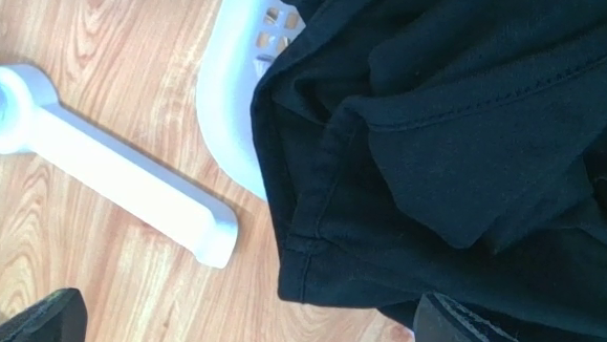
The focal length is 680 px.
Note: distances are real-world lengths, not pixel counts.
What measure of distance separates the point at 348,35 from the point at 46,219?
1.061ft

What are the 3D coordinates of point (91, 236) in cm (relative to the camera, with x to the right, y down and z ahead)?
(-14.5, 4.5, 45.4)

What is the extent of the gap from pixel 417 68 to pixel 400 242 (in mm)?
54

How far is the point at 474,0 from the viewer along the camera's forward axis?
0.193 metres

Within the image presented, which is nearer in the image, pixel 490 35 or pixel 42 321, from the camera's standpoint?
pixel 42 321

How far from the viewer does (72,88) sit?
442 mm

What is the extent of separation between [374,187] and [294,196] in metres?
0.034

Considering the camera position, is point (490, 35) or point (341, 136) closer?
point (490, 35)

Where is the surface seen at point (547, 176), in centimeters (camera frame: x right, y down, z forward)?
(6.8, 0.2, 19.7)

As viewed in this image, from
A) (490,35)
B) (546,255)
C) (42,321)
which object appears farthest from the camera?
(546,255)

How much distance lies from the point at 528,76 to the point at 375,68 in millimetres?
46

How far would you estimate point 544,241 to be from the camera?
21.7cm

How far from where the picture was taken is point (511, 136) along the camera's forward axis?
19.6 centimetres

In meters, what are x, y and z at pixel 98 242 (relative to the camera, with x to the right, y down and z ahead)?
(-0.140, 0.049, 0.453)

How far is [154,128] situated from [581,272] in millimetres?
281

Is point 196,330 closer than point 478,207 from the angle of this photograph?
No

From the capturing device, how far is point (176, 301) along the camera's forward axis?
432 mm

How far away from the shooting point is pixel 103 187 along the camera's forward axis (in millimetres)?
418

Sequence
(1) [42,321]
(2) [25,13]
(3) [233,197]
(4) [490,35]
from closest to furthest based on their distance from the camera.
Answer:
(1) [42,321] < (4) [490,35] < (3) [233,197] < (2) [25,13]

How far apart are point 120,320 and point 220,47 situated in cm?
25.4

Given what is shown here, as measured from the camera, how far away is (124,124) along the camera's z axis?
429mm

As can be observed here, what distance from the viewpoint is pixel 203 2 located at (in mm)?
397

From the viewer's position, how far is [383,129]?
21.1 centimetres
